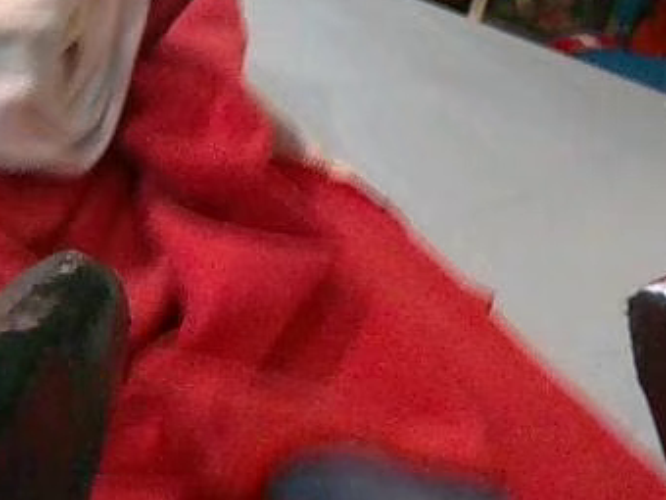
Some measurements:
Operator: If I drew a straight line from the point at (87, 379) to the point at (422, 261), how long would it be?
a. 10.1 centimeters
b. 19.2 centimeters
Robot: b.
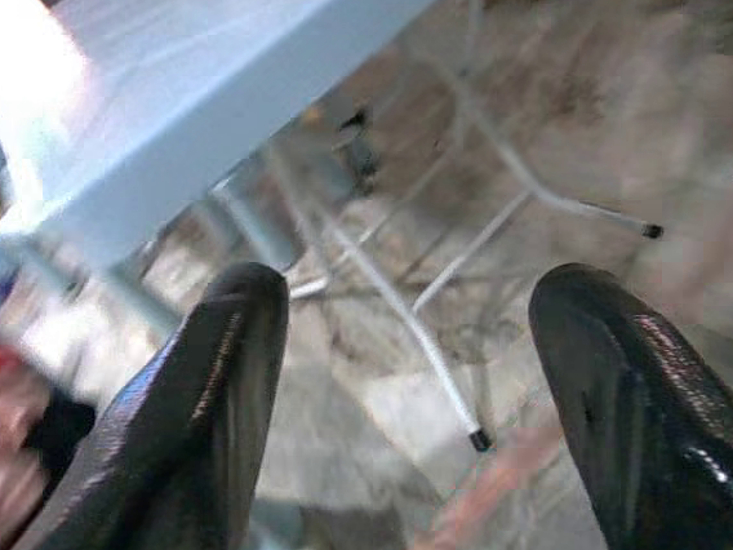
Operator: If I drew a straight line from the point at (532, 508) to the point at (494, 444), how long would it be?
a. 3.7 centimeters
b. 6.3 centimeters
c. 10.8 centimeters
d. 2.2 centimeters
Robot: c.
